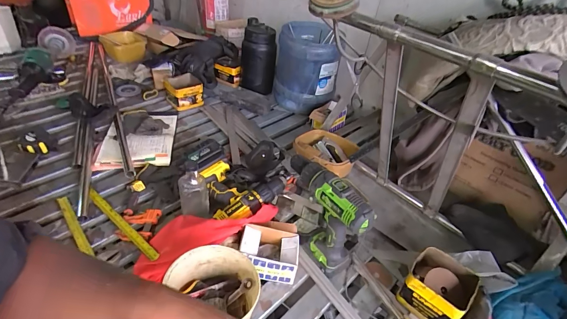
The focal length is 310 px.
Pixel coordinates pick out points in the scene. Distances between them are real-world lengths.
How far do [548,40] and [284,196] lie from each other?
2.274 feet

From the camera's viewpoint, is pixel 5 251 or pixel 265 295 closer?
pixel 5 251

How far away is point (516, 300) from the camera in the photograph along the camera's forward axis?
0.66m

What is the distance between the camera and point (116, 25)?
5.338ft

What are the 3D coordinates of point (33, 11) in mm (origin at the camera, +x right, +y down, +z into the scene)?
(-1602, -950, 2012)

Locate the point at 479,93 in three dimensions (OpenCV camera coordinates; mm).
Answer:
(300, -102, 483)

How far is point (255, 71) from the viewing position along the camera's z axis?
1.25 meters

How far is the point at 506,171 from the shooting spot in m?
0.82

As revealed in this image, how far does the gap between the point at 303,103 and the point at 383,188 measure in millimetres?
447

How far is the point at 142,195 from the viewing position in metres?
0.85

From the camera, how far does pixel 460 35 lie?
0.78 m

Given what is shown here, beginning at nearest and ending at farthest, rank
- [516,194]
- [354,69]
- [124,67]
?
[354,69]
[516,194]
[124,67]

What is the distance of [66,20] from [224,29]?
1.39 meters

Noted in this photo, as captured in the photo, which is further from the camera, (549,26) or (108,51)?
(108,51)

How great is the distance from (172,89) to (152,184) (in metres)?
0.48

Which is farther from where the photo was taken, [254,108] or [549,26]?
[254,108]

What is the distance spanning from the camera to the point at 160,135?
3.296 ft

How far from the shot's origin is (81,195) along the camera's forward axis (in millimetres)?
828

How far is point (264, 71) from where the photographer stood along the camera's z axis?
124.1 centimetres

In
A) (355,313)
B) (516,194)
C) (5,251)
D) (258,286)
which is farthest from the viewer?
(516,194)

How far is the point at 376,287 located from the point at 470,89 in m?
0.45

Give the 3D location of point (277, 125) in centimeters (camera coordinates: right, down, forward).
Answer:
(-2.3, -12.8, 118.8)

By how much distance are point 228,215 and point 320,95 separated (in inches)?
24.72
